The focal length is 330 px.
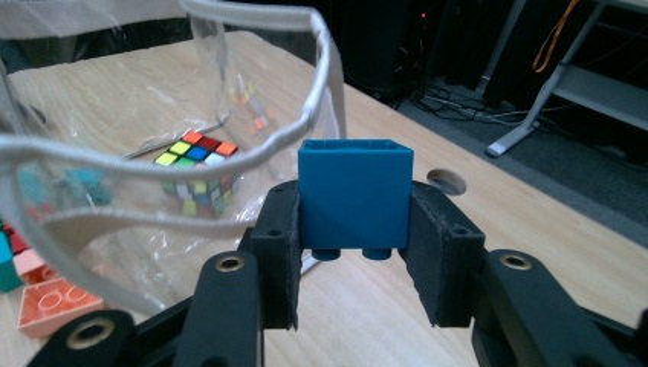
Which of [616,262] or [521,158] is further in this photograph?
[521,158]

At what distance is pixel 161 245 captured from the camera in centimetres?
30.0

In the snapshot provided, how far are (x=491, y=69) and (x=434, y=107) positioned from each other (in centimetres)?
50.9

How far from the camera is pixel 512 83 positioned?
1901 mm

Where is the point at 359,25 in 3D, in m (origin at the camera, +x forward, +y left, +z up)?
(1.616, -0.177, 0.772)

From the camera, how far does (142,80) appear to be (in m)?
0.52

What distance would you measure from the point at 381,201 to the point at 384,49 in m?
1.73

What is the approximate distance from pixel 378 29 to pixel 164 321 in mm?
1747

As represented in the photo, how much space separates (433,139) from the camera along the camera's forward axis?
484 mm

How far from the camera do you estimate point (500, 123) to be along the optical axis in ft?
6.17

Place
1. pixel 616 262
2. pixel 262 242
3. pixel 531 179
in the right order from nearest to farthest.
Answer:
pixel 262 242 → pixel 616 262 → pixel 531 179

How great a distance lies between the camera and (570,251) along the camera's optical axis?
35.6cm

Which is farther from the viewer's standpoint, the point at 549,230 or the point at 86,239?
the point at 549,230

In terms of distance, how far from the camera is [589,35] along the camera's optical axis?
1538mm

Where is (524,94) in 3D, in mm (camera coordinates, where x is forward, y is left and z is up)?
(1908, -1163, 517)

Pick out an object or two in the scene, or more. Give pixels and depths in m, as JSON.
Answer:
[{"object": "blue brick", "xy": [355, 198], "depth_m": 0.090}]

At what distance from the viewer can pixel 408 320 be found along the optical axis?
0.28 meters

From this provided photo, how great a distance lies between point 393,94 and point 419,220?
73.47 inches
